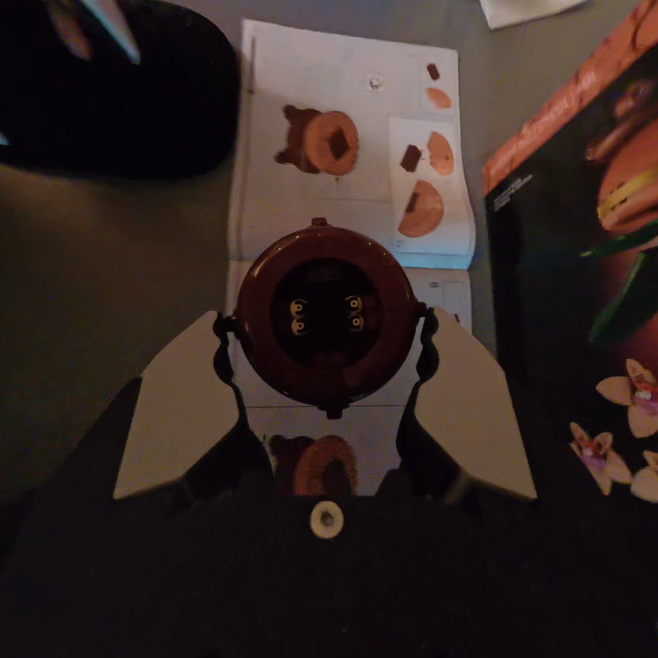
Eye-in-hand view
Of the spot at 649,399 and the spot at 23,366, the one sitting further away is the spot at 23,366.
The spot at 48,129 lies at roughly 0.173 m from the camera.
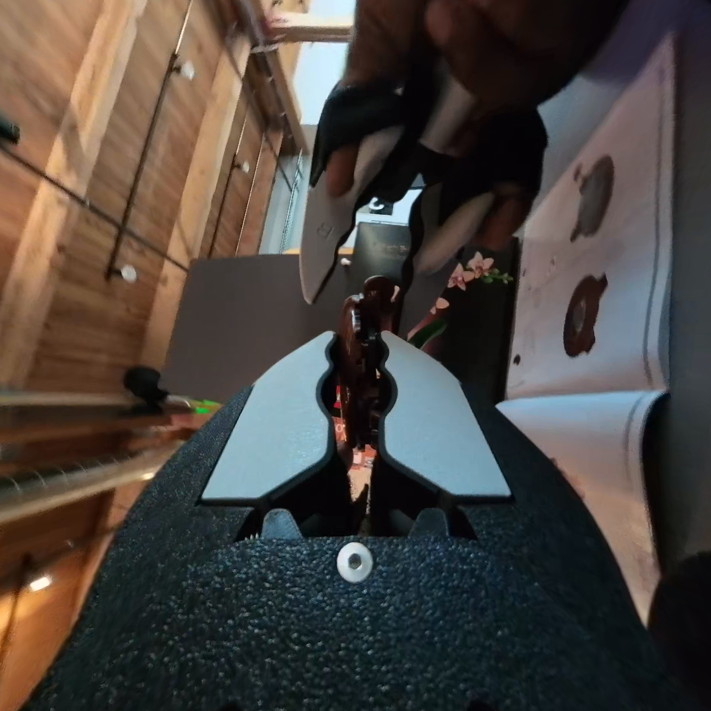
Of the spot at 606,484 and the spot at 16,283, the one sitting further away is the spot at 16,283.
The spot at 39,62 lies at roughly 2.041 m from the camera.
